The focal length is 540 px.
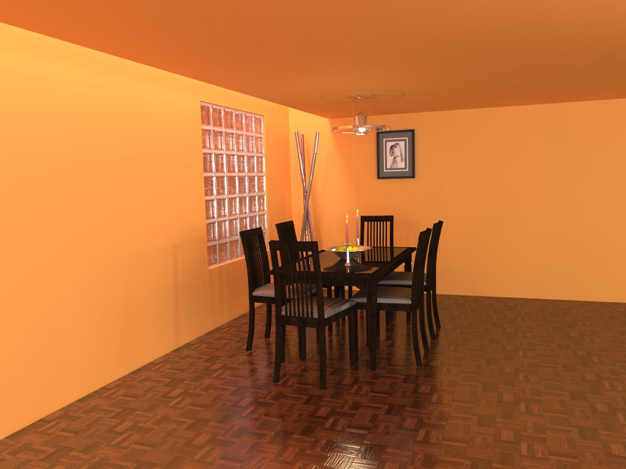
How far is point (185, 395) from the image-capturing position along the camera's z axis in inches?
113

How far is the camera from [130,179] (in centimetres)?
324

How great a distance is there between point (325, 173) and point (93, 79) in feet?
9.25

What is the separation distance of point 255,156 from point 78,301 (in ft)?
7.73

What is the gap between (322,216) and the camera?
18.0 feet

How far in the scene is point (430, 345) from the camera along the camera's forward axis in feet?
11.8

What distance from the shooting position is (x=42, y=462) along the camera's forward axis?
7.28ft

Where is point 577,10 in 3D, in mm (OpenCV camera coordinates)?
(973, -825, 1996)

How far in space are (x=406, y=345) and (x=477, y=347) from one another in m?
0.46

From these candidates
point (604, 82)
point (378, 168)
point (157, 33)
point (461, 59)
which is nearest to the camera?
point (157, 33)

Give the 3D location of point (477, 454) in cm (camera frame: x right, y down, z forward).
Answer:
(66, 89, 218)

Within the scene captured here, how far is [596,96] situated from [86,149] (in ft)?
12.4

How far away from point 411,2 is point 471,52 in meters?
0.90

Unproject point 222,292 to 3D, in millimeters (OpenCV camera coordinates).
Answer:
(-715, 455, 4272)

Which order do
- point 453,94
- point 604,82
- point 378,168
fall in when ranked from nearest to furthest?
1. point 604,82
2. point 453,94
3. point 378,168

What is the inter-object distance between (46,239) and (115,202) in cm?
54

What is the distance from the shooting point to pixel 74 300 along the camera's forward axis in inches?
111

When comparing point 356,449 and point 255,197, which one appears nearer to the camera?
point 356,449

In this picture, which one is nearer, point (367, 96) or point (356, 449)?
point (356, 449)

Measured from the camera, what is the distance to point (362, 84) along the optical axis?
3.45 m

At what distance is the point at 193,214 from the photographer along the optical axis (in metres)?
3.88

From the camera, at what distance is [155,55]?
8.22ft

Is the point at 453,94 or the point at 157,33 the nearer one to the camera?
the point at 157,33
